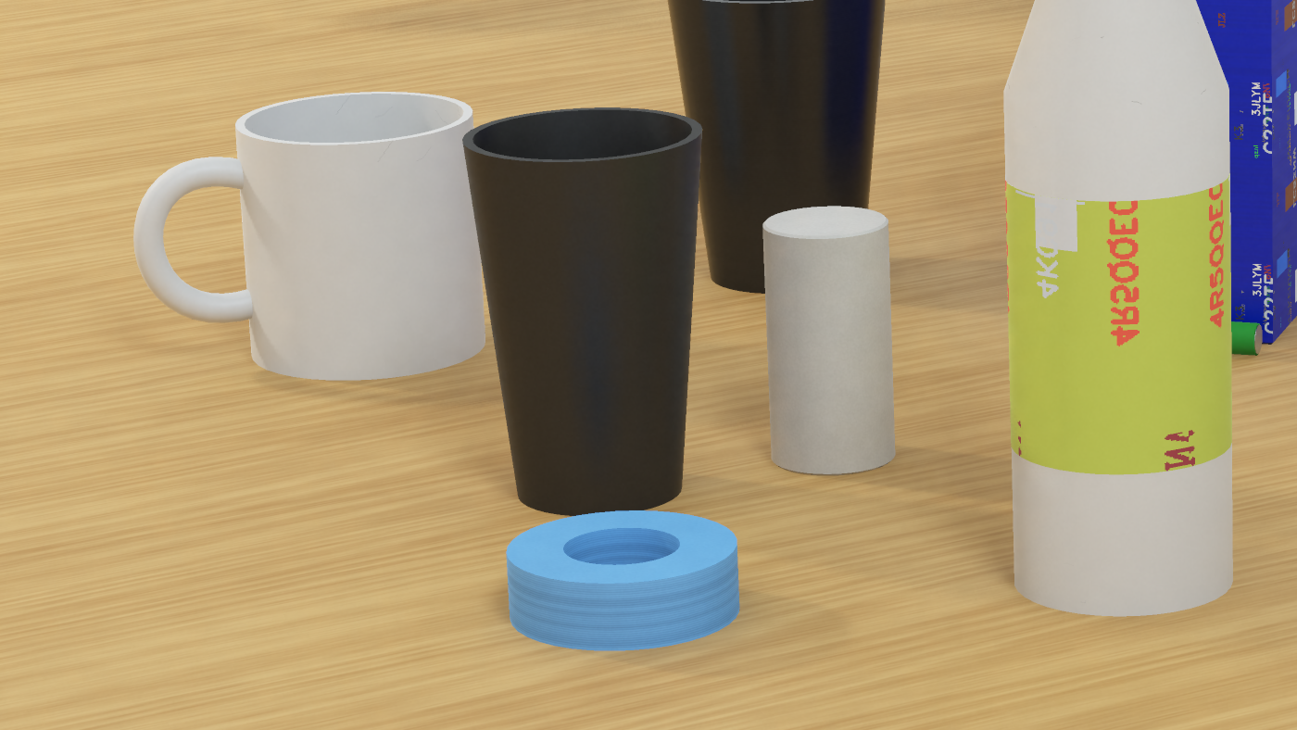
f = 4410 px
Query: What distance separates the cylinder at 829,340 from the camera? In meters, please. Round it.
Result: 1.3
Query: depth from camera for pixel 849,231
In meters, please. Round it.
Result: 1.3
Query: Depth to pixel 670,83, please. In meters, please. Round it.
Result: 1.9
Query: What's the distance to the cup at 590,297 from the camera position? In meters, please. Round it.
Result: 1.3
